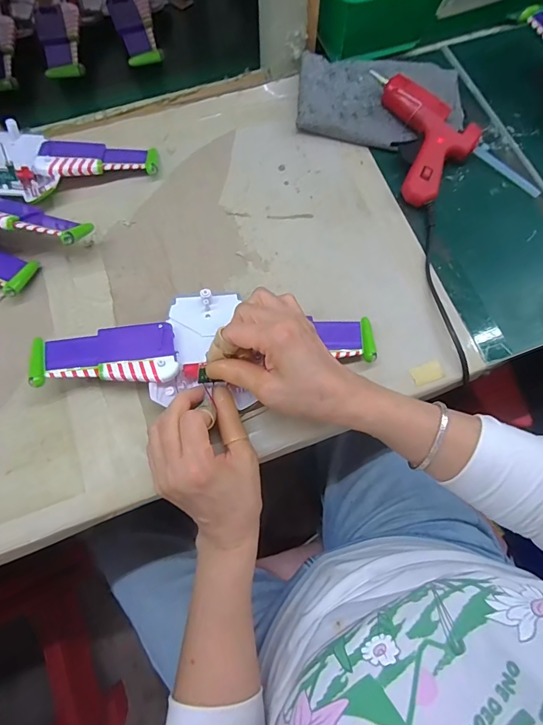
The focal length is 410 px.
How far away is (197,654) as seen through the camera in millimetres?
308

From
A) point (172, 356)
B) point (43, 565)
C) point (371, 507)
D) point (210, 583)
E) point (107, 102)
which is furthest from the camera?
point (43, 565)

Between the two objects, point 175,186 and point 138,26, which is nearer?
point 175,186

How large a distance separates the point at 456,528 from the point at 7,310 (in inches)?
20.23

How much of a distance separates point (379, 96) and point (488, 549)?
51.8cm

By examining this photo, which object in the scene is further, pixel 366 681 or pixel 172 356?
pixel 172 356

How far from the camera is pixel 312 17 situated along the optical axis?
17.83 inches

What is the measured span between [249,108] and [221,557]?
47.7 cm

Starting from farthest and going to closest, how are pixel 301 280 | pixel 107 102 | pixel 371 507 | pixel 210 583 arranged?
pixel 107 102 > pixel 371 507 > pixel 301 280 > pixel 210 583

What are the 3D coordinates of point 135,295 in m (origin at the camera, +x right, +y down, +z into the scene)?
(-0.133, -0.065, 0.406)

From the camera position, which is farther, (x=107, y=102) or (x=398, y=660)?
(x=107, y=102)

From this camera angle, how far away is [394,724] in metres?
0.19

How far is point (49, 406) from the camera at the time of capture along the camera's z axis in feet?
1.22

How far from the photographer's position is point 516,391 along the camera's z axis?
639 mm

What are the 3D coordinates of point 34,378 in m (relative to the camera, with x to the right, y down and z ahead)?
(-0.195, 0.013, 0.342)

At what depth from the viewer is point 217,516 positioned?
12.21 inches

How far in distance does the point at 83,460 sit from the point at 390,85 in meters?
0.49

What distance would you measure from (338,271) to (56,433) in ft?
1.01

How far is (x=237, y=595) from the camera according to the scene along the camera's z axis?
12.44 inches

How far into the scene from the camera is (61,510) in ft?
1.12

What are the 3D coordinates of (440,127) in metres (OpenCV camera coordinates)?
(0.183, -0.254, 0.448)

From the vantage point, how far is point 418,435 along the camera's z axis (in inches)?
12.38

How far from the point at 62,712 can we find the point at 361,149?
0.99 m
